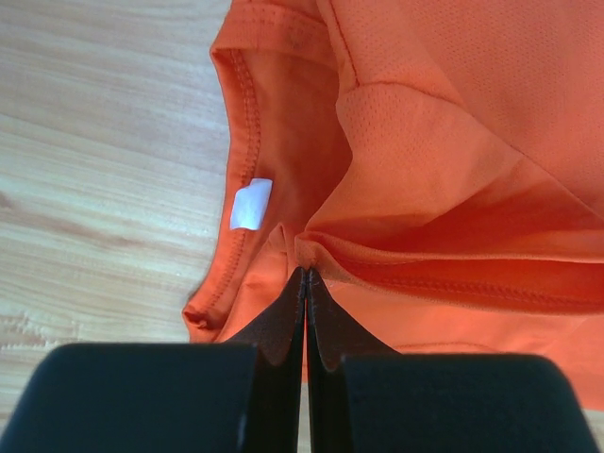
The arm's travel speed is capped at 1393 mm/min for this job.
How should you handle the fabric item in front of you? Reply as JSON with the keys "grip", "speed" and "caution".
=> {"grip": "pinch a fold firmly between the fingertips", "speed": "slow and smooth", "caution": "lift gently so the cloth doesn't snag or stretch"}
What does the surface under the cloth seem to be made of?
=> Light wood, or a wood-look material
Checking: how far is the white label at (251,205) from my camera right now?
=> 16.8 cm.
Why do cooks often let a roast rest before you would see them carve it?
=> Resting lets the juices settle back through the meat, so less runs out when it is cut.
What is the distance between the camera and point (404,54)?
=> 13.1 cm.
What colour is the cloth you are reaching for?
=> Orange-red
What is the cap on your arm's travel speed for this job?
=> 1393 mm/min
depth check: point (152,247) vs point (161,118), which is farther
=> Point (152,247).
